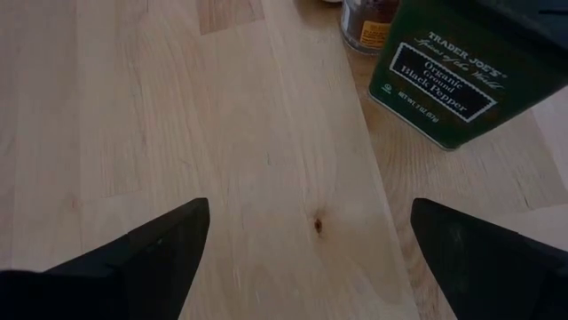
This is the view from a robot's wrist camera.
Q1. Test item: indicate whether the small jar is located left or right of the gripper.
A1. Going by the photo, right.

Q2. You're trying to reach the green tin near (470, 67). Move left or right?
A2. Hmm, right.

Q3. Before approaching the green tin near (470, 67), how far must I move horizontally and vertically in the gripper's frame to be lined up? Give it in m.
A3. Shift 0.055 meters right and 0.053 meters up.

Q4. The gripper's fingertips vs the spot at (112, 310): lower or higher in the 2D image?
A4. In the 2D image, the gripper's fingertips appear higher than the spot at (112, 310).

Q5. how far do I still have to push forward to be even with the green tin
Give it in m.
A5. 0.010 meters from the fingertips.

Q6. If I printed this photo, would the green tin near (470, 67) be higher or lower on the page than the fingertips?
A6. The green tin near (470, 67) is higher in the photo.

